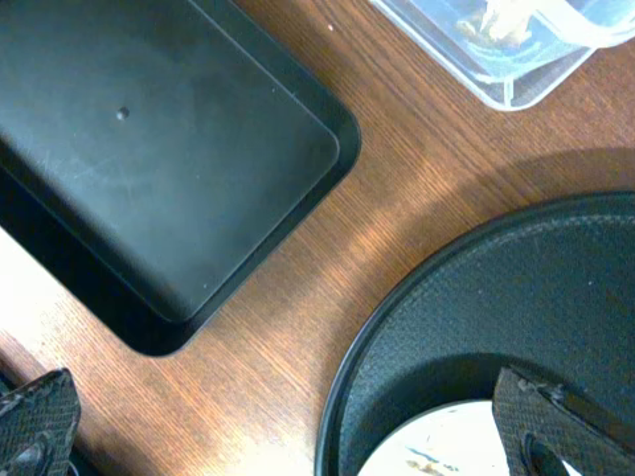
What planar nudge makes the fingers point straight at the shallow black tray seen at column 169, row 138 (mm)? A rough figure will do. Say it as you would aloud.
Left seventy-eight millimetres / up eight millimetres.
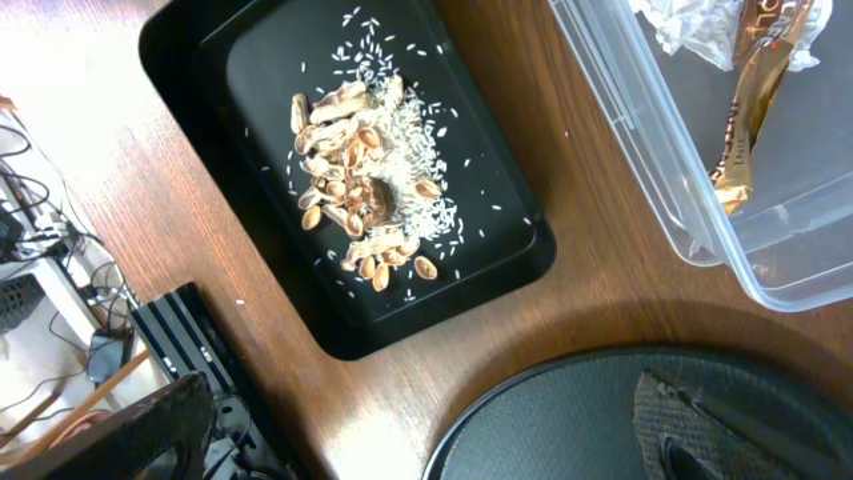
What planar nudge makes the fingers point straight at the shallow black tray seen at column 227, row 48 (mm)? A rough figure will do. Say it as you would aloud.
Left one hundred forty-six millimetres / up sixty millimetres.
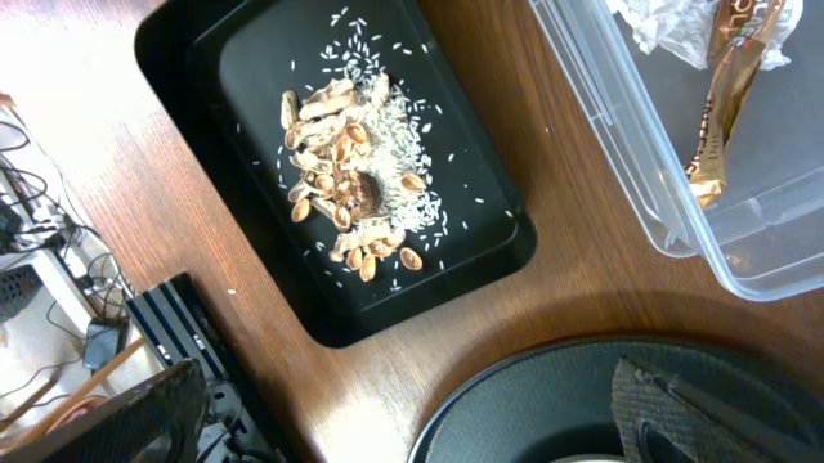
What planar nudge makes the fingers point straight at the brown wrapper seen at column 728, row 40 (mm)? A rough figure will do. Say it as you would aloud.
Right one hundred seventy-nine millimetres / up sixty-six millimetres.
